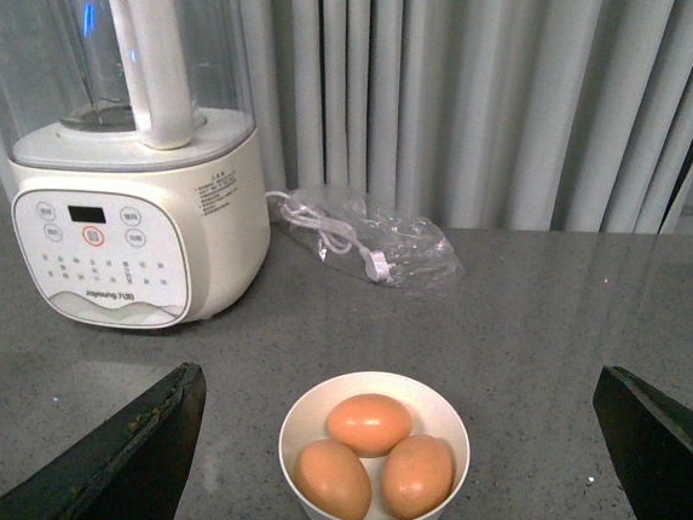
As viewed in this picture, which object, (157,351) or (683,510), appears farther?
(157,351)

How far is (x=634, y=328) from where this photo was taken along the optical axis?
472 millimetres

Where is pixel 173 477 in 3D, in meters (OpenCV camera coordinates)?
(-0.031, 0.039, 0.086)

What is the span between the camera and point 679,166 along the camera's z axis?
61.5cm

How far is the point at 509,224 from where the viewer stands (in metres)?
0.702

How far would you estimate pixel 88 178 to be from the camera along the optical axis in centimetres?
37.1

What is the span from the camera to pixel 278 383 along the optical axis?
406mm

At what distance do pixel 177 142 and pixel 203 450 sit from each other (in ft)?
0.777

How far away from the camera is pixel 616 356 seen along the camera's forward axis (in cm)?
43.5

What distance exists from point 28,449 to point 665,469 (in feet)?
1.330

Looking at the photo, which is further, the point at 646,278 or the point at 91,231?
the point at 646,278

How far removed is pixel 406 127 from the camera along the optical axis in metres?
0.612

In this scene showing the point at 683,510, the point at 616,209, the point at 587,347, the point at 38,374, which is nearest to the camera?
the point at 683,510

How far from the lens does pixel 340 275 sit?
0.560 metres

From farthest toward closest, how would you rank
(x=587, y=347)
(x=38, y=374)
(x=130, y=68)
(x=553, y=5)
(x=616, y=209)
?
(x=616, y=209) > (x=553, y=5) > (x=587, y=347) > (x=38, y=374) > (x=130, y=68)

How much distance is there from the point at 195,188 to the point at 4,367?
0.242m

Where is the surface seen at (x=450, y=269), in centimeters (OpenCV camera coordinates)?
(11.8, 1.1, 54.6)

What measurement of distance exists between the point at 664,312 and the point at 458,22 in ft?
1.306

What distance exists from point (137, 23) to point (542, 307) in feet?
1.458

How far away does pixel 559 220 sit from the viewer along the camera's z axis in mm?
700

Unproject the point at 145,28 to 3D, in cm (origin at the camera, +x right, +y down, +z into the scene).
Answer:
(-13.9, -16.0, 33.6)

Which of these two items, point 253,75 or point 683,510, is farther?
point 253,75

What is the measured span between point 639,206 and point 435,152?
0.947ft
